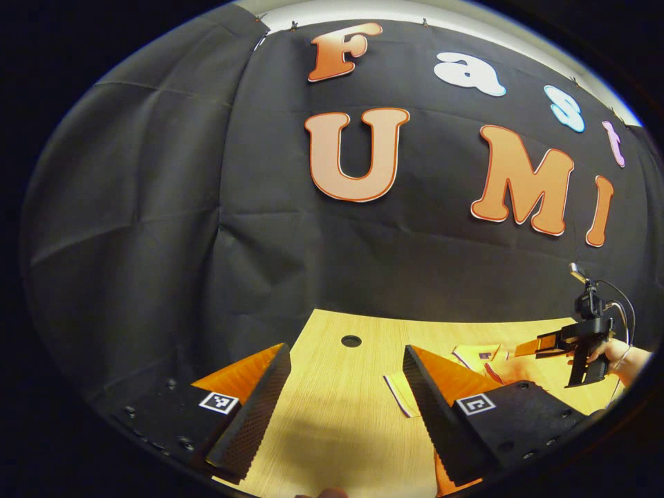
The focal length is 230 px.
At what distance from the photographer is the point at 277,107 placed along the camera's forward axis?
545mm

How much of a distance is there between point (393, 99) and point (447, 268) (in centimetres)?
58.5

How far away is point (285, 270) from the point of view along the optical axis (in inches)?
27.19

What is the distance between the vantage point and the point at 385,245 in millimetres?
620

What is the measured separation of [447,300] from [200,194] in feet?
2.69

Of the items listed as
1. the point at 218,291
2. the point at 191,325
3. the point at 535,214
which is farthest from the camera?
the point at 218,291

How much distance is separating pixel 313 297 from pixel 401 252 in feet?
1.08

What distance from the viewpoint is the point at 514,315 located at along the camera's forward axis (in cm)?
55.5

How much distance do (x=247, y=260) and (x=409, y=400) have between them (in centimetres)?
62.0

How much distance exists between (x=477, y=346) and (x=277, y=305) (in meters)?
0.65

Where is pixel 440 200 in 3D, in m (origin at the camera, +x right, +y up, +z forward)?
(0.288, 0.150, 0.526)

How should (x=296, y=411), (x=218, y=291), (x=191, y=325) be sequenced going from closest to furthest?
(x=296, y=411), (x=191, y=325), (x=218, y=291)

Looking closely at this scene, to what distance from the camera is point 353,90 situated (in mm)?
493

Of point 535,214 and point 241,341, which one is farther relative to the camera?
point 241,341

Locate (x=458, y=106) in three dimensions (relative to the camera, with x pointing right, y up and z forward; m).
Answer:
(0.336, 0.454, 0.414)

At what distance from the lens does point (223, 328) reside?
651 millimetres

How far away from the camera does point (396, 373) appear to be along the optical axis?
41.8 cm

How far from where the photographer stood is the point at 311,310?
0.73 m

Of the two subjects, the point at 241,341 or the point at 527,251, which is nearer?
the point at 527,251

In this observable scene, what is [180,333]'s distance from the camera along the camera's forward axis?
1.579 feet

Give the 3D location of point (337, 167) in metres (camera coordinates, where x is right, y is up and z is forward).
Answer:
(0.013, 0.267, 0.601)

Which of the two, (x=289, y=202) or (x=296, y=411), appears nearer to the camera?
(x=296, y=411)

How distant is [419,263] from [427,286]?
0.294 feet
